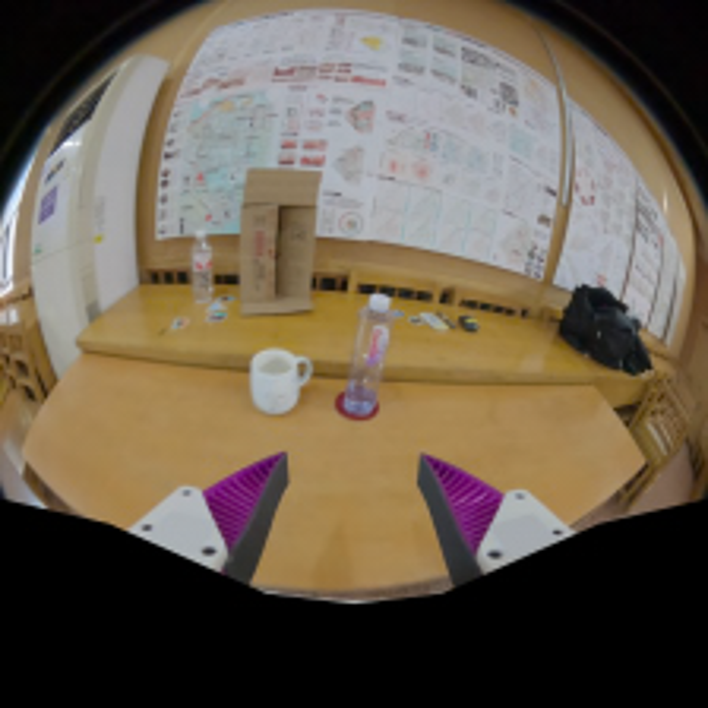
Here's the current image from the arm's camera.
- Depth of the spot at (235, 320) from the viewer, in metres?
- 0.694 m
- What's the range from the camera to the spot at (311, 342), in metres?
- 0.651 m
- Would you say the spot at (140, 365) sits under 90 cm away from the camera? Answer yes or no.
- Yes
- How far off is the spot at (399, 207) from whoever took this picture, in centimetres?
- 86.1 cm
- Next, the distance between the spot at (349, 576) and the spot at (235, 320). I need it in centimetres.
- 65.0 cm
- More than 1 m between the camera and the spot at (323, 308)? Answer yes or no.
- No
